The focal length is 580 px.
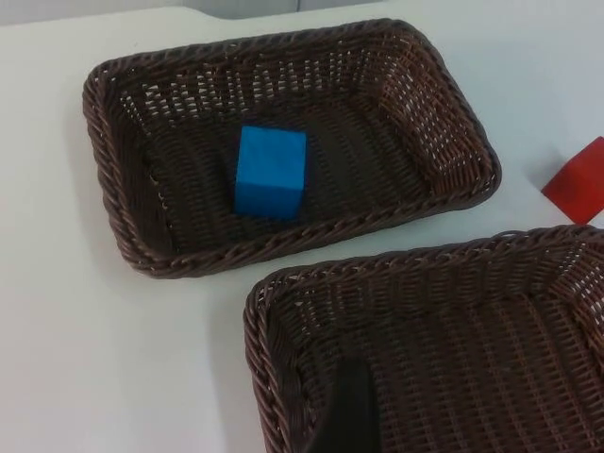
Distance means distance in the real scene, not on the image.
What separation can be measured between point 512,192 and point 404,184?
4.24 inches

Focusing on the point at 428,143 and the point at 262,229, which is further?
the point at 428,143

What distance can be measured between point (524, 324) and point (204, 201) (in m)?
0.268

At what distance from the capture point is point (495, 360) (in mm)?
434

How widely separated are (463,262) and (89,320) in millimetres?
272

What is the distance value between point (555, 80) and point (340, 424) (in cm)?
61.0

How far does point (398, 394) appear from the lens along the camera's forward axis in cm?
41.2

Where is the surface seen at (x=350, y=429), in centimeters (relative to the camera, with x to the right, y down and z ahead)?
(0.7, 2.9, 8.7)

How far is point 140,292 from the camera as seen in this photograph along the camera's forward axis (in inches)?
17.06

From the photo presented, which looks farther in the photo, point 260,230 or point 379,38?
point 379,38

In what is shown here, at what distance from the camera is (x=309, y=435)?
0.385m

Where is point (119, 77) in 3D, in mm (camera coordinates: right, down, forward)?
(-143, -122, 448)

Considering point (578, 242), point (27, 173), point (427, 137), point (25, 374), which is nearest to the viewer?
point (25, 374)

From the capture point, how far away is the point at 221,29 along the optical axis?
576 mm

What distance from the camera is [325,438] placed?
3.33 inches

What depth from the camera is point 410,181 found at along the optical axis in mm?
502

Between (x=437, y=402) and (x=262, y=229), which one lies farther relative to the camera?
(x=262, y=229)

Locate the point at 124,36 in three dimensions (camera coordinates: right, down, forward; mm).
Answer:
(-173, -191, 555)

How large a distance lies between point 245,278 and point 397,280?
0.119 meters

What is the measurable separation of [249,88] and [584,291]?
1.040 ft

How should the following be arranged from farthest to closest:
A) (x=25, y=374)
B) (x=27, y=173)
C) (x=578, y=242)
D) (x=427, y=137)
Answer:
(x=427, y=137) → (x=27, y=173) → (x=578, y=242) → (x=25, y=374)

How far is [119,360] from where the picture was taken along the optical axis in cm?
40.7

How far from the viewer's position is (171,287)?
438mm
